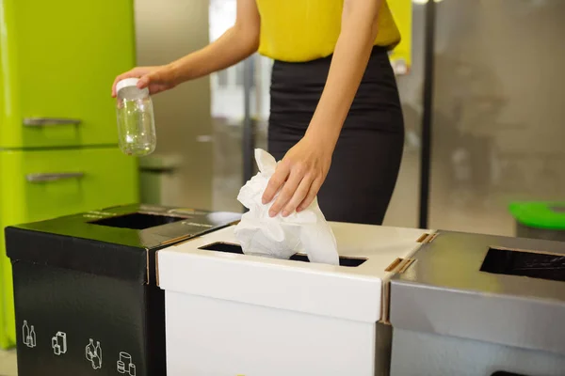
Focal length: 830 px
Would the black skirt be more than 3ft from the camera in this shot? Reply YES or NO.
Answer:
YES
Where along the depth axis is the crumpled white paper, counting from the camera? I need it in feet.
Answer:
4.8ft
I need to know which is nearer the camera, the spot at pixel 348,32 or the bin lid @ 293,274.
Answer:
The bin lid @ 293,274
The black skirt @ 357,137 is how far from the bin lid @ 293,274? I need it in feet.
Answer:
2.0ft
